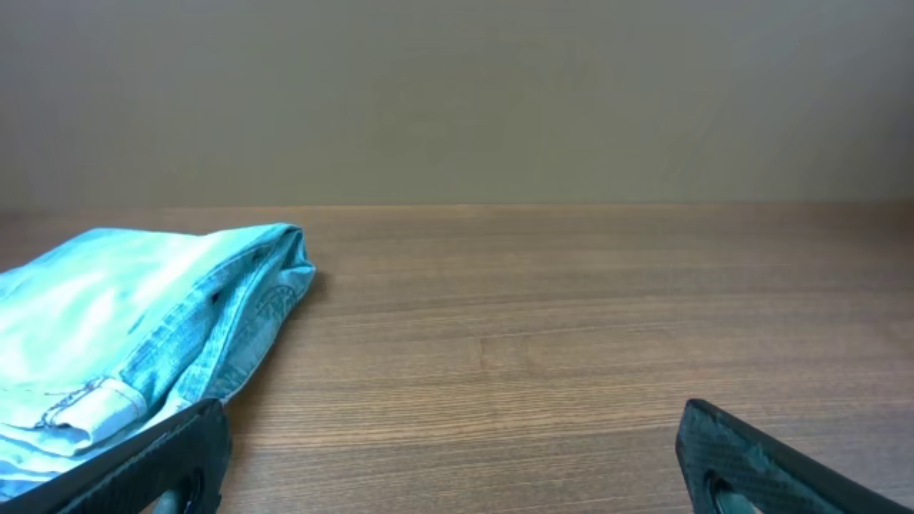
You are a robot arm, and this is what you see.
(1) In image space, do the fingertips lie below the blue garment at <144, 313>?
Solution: Yes.
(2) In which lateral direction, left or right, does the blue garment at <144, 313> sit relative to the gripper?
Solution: left
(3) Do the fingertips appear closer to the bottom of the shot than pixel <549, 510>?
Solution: No.
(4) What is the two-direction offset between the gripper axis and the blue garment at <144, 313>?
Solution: It's 219 millimeters to the left and 104 millimeters down in the gripper's frame.
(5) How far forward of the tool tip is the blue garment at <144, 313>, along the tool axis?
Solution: 200 millimeters or so.
